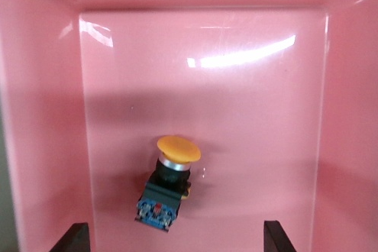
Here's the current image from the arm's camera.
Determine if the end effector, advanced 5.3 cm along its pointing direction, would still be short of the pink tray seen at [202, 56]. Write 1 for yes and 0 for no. 1
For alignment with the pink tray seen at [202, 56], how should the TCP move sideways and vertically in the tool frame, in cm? Right 1.7 cm / up 10.3 cm
